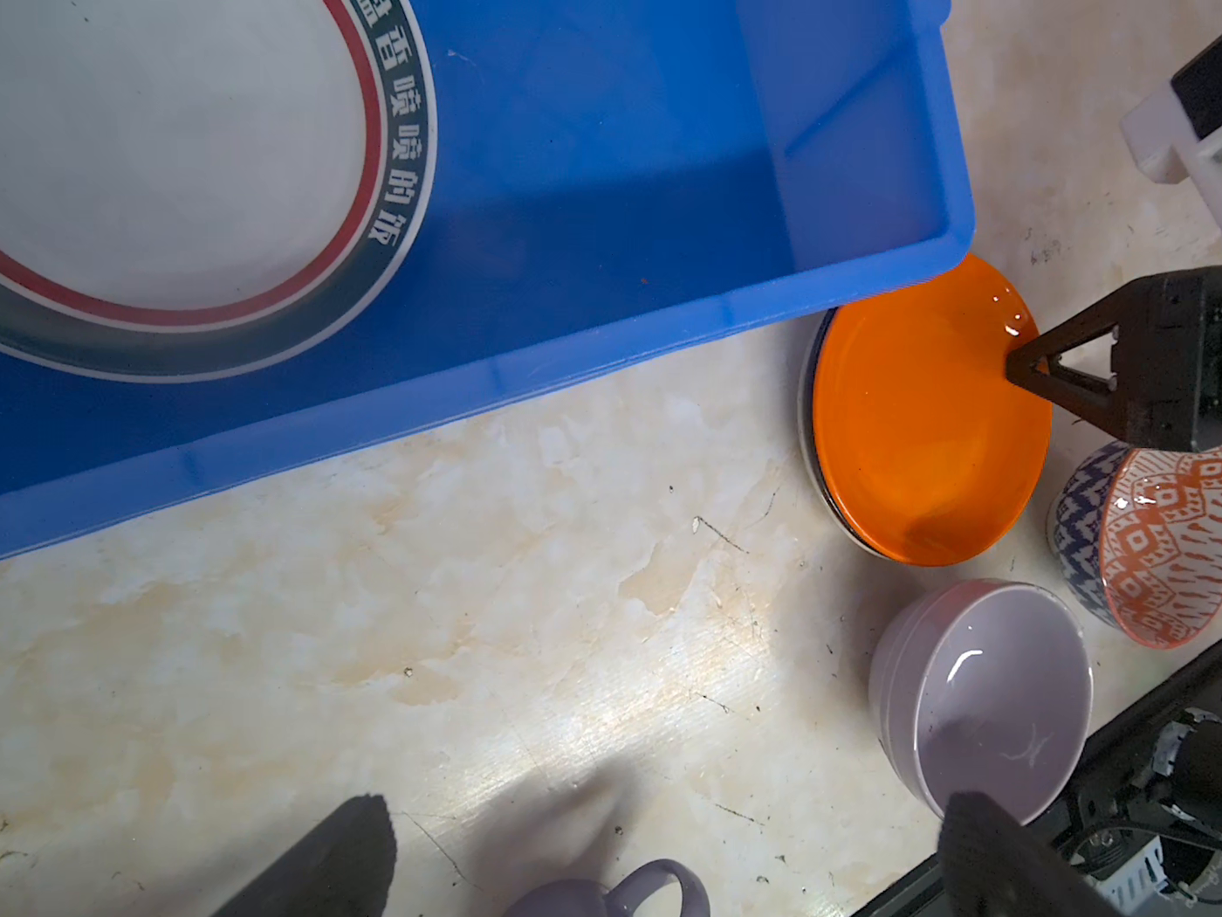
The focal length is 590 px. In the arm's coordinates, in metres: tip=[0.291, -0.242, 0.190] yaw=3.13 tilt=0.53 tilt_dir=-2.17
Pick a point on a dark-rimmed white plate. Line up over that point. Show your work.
Dark-rimmed white plate: at (113, 164)
Going straight down, the gripper lands at: (527, 612)
Error right in the picture ≈ -0.142 m
Error up in the picture ≈ 0.157 m
Picture right, in the arm's axes = (cos(yaw), sin(yaw)) = (cos(3.13), sin(3.13)) = (-1.000, 0.012)
Picture up, in the arm's axes = (-sin(yaw), cos(yaw)) = (-0.012, -1.000)
Move = error right * picture right + error up * picture up = -0.142 * (-1.000, 0.012) + 0.157 * (-0.012, -1.000) = (0.140, -0.159) m
New position = tip + move = (0.291, -0.242) + (0.140, -0.159) = (0.431, -0.401) m
Distance to move = sqrt(0.140^2 + (-0.159)^2) = 0.212 m
Lined up to begin with (within 0.02 m)? 0.212 >= 0.02, so no
